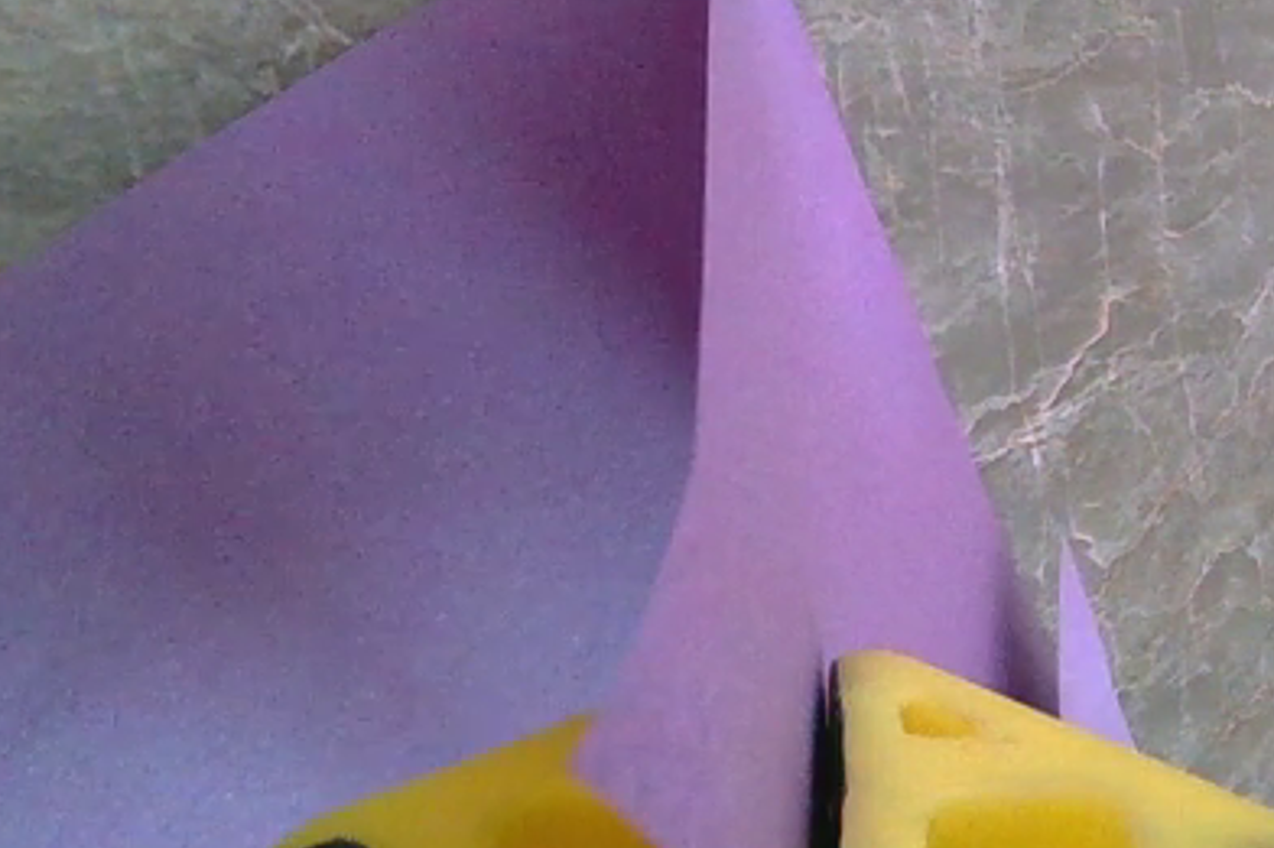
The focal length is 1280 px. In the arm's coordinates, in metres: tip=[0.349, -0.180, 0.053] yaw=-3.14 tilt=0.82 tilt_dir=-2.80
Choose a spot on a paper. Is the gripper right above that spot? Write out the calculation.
Paper: pixel (489, 401)
Where the gripper would land: (564, 576)
Gap right in the picture ~ -0.005 m
Gap up in the picture ~ 0.018 m
Picture right, in the arm's axes = (cos(yaw), sin(yaw)) = (cos(-3.14), sin(-3.14)) = (-1.000, -0.002)
Picture up, in the arm's axes = (-sin(yaw), cos(yaw)) = (0.002, -1.000)
Move = gap right * picture right + gap up * picture up = -0.005 * (-1.000, -0.002) + 0.018 * (0.002, -1.000) = (0.005, -0.018) m
Target = tip + move = (0.349, -0.180) + (0.005, -0.018) = (0.354, -0.198) m
Length of the move = sqrt(0.005**2 + (-0.018)**2) = 0.019 m
Lined up (within 0.02 m)? 0.019 < 0.02, so yes
